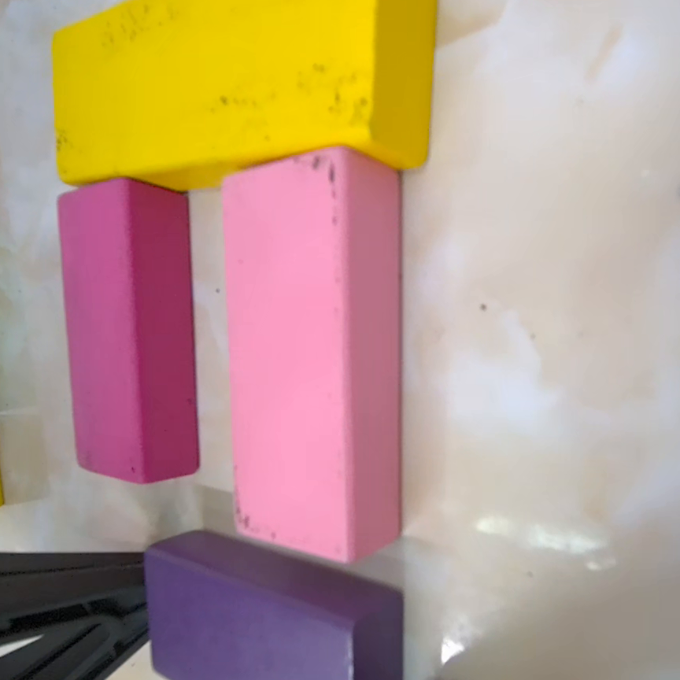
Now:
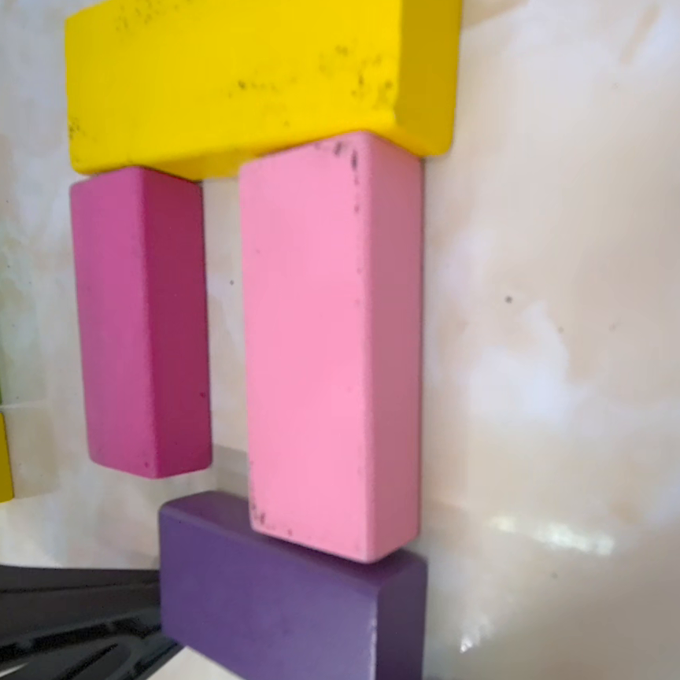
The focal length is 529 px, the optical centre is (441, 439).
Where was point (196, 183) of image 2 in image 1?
[182, 194]
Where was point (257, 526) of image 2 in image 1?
[242, 530]
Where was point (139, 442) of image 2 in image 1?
[127, 448]
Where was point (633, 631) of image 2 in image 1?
[605, 628]
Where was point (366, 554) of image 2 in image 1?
[347, 556]
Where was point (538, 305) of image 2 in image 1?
[511, 313]
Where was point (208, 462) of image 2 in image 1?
[195, 466]
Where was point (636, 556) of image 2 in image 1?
[607, 555]
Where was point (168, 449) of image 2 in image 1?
[155, 453]
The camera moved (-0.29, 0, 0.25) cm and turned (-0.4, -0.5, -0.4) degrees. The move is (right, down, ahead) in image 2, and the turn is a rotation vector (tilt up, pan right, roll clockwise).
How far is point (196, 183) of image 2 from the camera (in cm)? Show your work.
Same point in image 1: (182, 194)
Lens distortion: small, but non-square pixels can throw off triangulation
Estimated depth ~ 11.6 cm
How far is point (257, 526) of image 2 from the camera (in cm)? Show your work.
Same point in image 1: (242, 530)
Lens distortion: small
Without the rotation = (242, 530) rotated by (0.4, 0.5, 0.4) degrees = (247, 525)
Shift in x = 247 - 257 = -10 px
Pixels from centre = 247 - 441 = -194 px
Depth = (focal length * move right - pixels from centre * move ahead) / shift = (529 * (-0.29) - (-194) * 0.25) / (-10) = (-153.41 - (-48.5)) / (-10) = -104.91 / (-10) = 10.5 cm
